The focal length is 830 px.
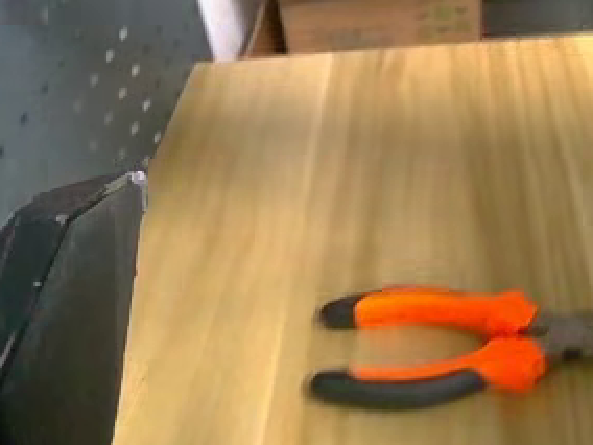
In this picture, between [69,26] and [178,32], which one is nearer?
[69,26]

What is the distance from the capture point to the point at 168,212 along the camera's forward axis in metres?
0.444

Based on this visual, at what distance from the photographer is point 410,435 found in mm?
323

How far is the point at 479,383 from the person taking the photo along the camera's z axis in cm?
32.5

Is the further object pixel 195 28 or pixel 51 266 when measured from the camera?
pixel 195 28

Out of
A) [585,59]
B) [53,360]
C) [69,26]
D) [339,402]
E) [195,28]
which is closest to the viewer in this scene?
[53,360]

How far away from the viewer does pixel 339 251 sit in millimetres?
401

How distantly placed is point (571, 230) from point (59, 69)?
0.810ft

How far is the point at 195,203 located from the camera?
447 millimetres

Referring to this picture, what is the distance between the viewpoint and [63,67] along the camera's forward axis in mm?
380

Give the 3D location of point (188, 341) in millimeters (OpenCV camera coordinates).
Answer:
(-47, 52, 376)

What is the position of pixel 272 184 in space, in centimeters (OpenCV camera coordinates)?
(-1.3, -2.1, 44.8)

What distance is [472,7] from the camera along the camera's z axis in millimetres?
1011

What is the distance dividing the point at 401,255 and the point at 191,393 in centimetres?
11.4

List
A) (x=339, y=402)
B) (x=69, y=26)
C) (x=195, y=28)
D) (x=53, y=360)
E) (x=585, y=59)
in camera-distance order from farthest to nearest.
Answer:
(x=195, y=28), (x=585, y=59), (x=69, y=26), (x=339, y=402), (x=53, y=360)

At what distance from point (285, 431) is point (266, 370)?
0.032 m

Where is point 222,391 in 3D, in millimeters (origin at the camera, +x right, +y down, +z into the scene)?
(-30, 69, 353)

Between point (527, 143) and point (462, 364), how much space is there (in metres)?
0.155

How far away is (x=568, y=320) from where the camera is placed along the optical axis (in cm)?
33.5

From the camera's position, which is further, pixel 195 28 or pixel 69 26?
pixel 195 28

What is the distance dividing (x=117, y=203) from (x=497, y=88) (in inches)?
16.17

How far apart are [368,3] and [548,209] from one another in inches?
26.58

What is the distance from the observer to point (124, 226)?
0.323 feet
